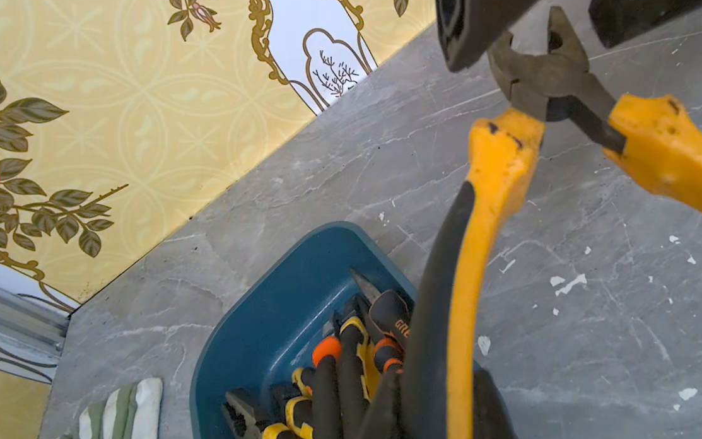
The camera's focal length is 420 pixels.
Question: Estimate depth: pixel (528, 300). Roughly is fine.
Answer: 295 mm.

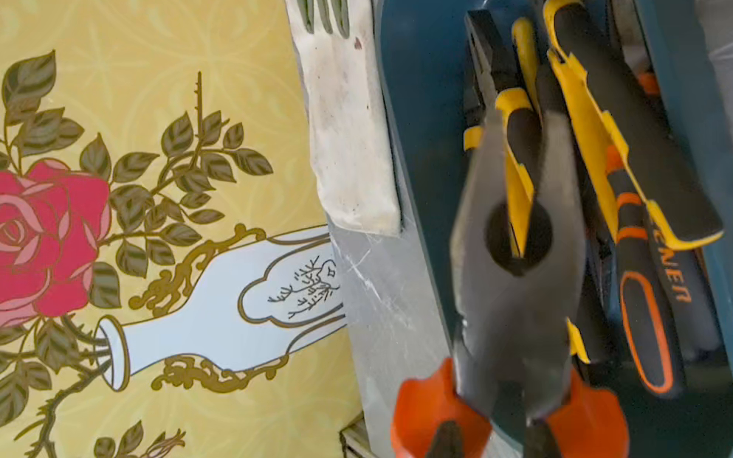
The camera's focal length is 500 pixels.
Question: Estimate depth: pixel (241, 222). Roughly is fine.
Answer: 581 mm.

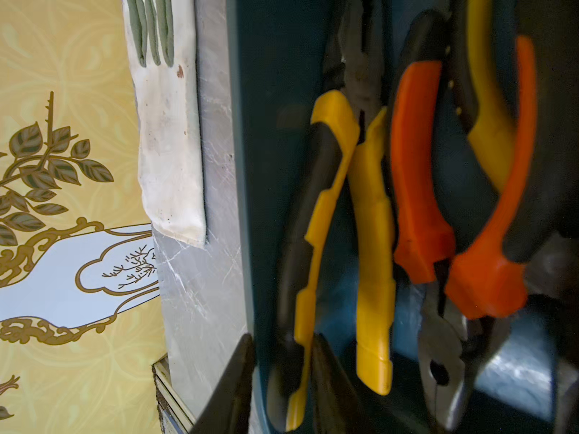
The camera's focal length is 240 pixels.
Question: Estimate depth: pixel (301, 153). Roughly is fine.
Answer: 91 mm.

